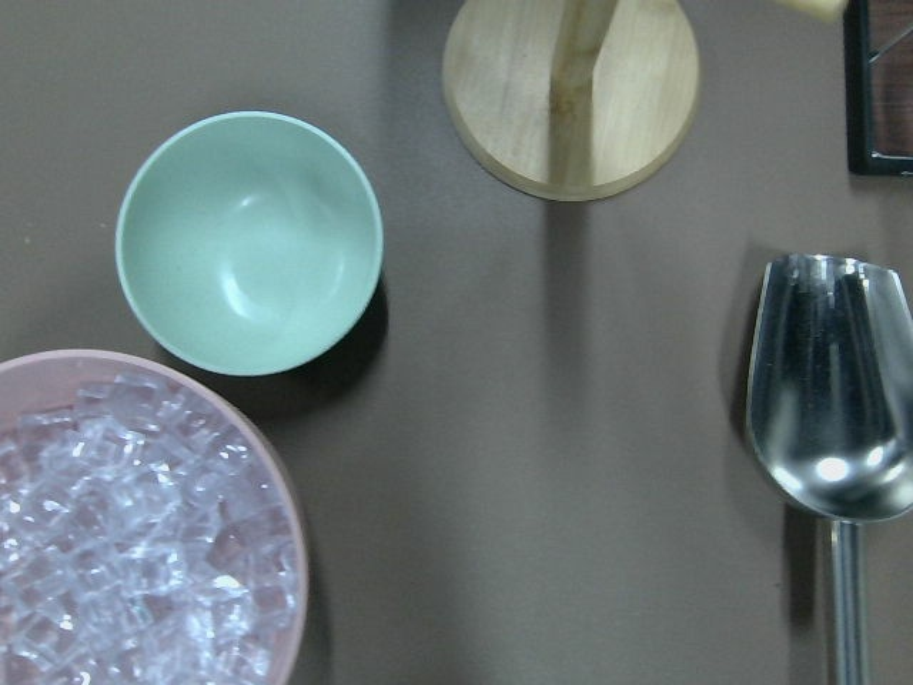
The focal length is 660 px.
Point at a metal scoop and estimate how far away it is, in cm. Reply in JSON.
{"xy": [833, 393], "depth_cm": 35.1}
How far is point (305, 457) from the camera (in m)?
0.38
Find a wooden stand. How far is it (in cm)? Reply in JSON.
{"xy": [569, 94], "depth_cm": 38.2}
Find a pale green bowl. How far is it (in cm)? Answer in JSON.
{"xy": [250, 243], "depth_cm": 38.5}
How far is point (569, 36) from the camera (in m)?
0.33
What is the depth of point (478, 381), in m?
0.38
